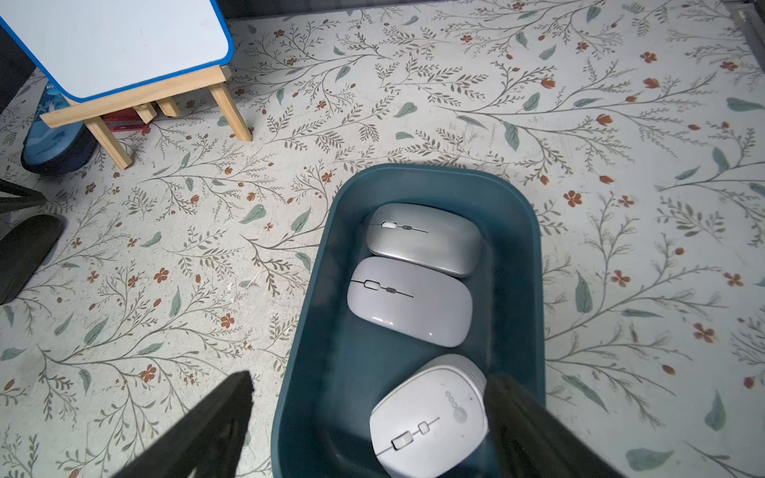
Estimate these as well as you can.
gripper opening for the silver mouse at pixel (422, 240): 55 mm
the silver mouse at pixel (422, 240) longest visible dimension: 109 mm
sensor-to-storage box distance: 213 mm
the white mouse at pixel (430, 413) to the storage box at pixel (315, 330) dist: 102 mm
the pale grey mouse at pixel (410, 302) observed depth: 229 mm
